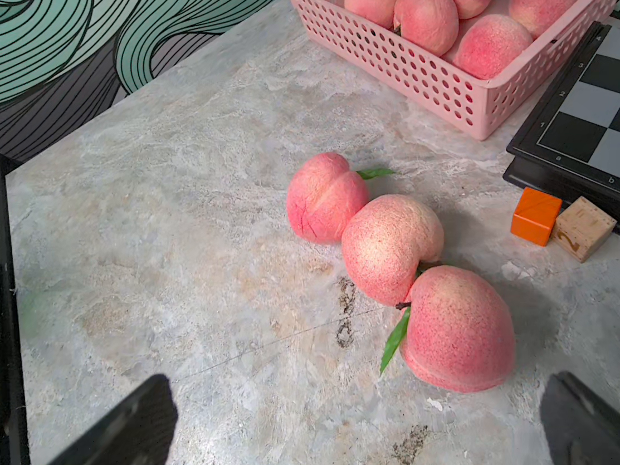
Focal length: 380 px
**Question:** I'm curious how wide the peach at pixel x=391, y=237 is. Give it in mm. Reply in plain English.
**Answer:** Something like 75 millimeters.

